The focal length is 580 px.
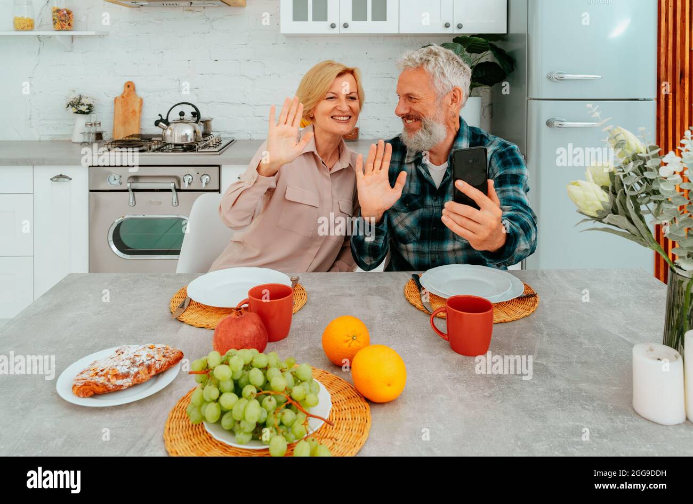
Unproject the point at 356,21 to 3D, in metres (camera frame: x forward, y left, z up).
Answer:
(3.14, -0.06, 1.24)

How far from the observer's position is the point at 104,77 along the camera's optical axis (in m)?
3.49

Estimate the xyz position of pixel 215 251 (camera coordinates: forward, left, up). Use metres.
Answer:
(2.05, 0.46, 0.00)

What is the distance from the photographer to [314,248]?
6.41 ft

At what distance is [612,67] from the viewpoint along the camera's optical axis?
2.80m

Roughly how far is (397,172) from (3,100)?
9.02 feet

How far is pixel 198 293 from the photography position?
1.35m

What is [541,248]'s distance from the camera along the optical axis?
9.54 ft

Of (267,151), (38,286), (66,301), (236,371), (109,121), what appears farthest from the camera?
(109,121)

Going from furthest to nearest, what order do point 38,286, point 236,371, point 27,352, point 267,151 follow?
point 38,286
point 267,151
point 27,352
point 236,371

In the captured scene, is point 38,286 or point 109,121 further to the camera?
point 109,121

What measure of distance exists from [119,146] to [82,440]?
2460 mm

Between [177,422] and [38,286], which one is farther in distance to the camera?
[38,286]

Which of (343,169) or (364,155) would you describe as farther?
(364,155)

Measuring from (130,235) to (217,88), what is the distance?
3.65 ft

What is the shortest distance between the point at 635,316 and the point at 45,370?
1170 mm

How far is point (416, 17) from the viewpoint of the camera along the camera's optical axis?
123 inches

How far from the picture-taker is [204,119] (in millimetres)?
3361

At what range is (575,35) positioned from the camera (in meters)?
2.78

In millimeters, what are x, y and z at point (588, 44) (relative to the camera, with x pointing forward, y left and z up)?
(2779, -1152, 987)

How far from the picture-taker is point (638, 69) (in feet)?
9.18

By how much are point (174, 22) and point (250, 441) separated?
10.6 feet

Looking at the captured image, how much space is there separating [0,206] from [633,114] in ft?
10.2
